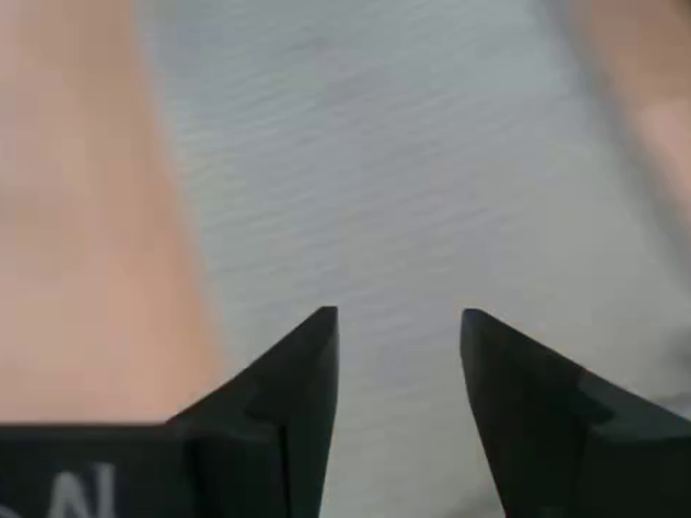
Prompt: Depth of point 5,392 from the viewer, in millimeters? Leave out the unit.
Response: 238

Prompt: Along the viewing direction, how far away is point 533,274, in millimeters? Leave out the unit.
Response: 180

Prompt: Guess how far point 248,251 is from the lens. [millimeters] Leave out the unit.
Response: 214

